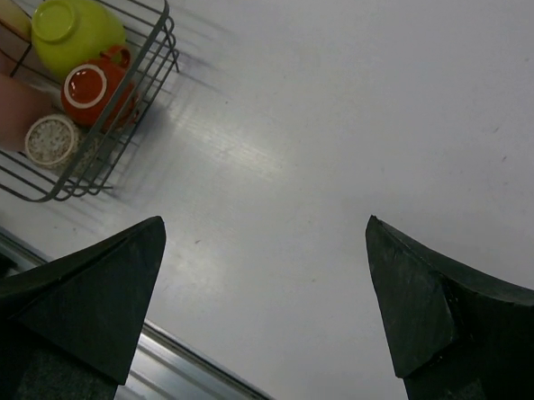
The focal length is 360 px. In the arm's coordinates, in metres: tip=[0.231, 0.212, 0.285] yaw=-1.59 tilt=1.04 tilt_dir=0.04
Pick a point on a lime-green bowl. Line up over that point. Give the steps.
Lime-green bowl: at (74, 27)
Spot straight below the gripper: (298, 235)
Offset right in the image ~ -0.249 m
Offset up in the image ~ 0.233 m
Image right, in the arm's axes = (cos(yaw), sin(yaw)) = (cos(-1.59), sin(-1.59)) = (-0.019, -1.000)
Image up, in the arm's axes = (-sin(yaw), cos(yaw)) = (1.000, -0.019)
Move = offset right * image right + offset up * image up = -0.249 * (-0.019, -1.000) + 0.233 * (1.000, -0.019) = (0.238, 0.245) m
New position = tip + move = (0.231, 0.212) + (0.238, 0.245) = (0.469, 0.457) m
Distance to move = sqrt(0.238**2 + 0.245**2) = 0.342 m
Lined up before the move (within 0.02 m)? 0.342 >= 0.02, so no
